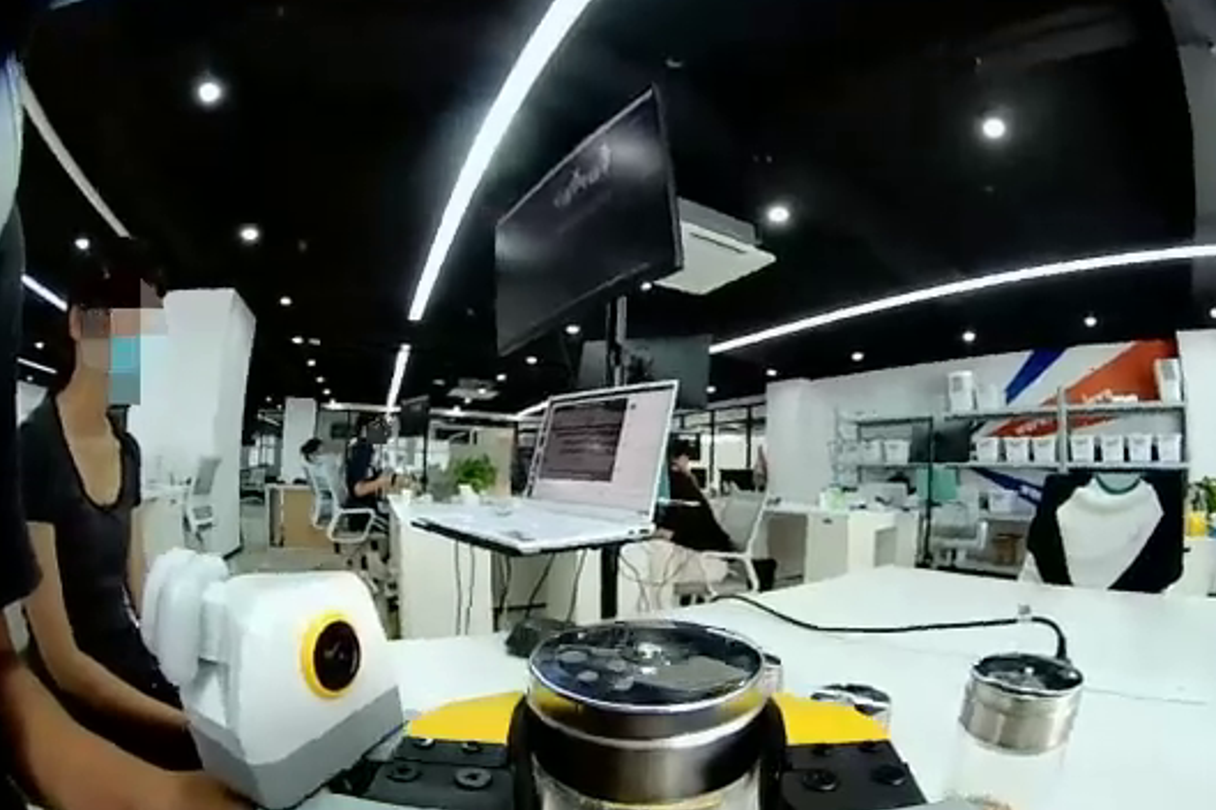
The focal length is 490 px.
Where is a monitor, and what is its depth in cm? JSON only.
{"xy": [602, 440], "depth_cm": 86.7}
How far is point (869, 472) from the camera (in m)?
5.301
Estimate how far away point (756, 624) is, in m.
0.643
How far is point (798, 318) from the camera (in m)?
4.315
